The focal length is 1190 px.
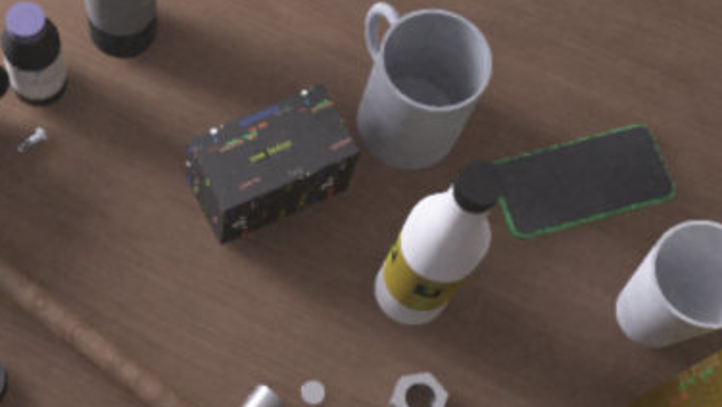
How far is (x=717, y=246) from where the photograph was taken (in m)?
0.955

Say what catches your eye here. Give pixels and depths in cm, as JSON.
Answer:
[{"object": "mug", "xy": [427, 73], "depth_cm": 104.9}]

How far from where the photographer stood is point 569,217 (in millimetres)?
1029

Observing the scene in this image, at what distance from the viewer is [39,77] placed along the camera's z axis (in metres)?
0.956

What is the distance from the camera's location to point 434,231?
0.833 metres

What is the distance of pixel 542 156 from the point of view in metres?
1.046

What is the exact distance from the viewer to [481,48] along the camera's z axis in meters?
0.964

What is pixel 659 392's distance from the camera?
917 millimetres

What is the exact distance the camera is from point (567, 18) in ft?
3.641
